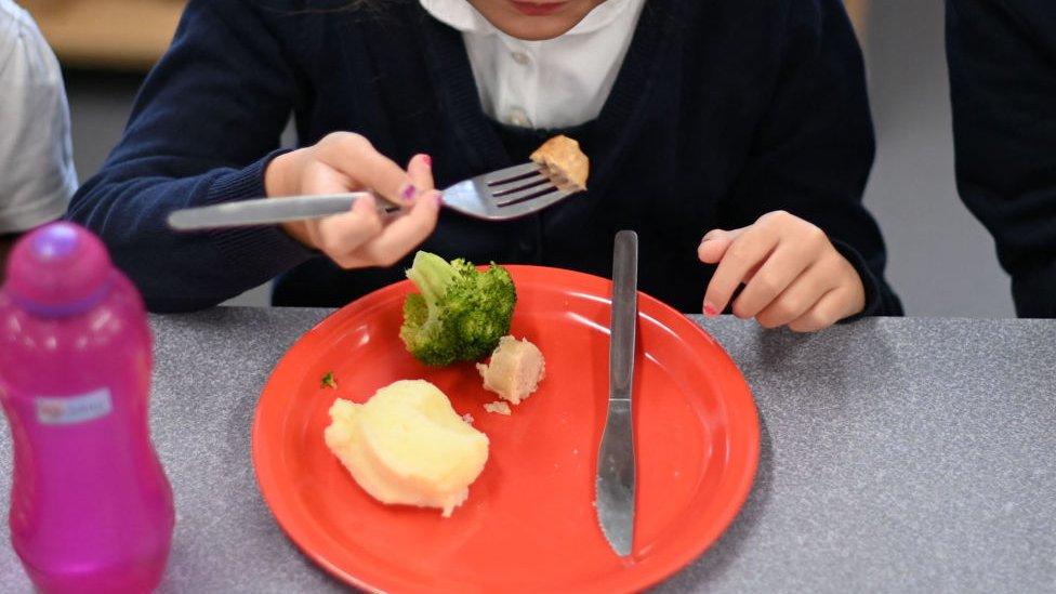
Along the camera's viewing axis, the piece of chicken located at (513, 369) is 0.687m out.
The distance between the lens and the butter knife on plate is 0.681m.
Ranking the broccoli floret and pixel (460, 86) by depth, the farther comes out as pixel (460, 86).
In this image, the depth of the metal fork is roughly 0.706m.
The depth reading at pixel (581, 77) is 0.825m.
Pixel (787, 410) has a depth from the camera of 0.696m.
